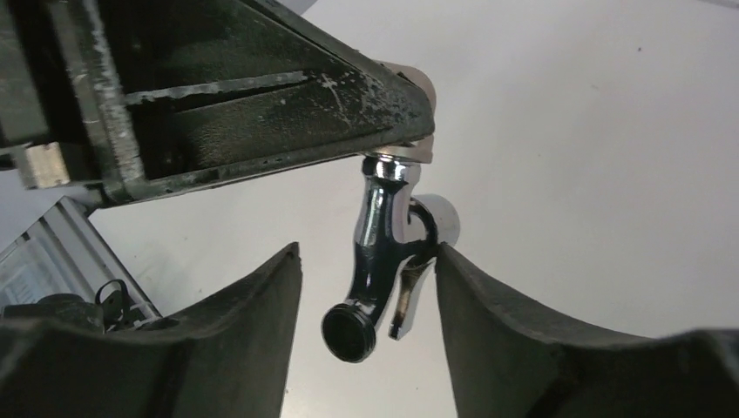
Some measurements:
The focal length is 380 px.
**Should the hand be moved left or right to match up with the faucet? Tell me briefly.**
Right, judging by the image.

